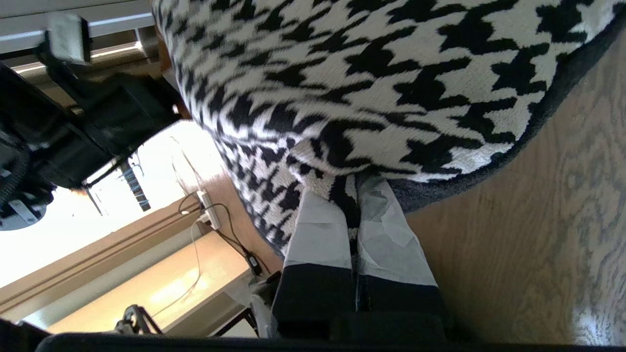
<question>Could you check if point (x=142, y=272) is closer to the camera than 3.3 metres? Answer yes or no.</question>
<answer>Yes</answer>
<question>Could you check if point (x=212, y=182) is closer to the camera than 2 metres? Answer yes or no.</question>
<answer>Yes</answer>
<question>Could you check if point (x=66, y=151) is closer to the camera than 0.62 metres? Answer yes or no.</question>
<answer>Yes</answer>
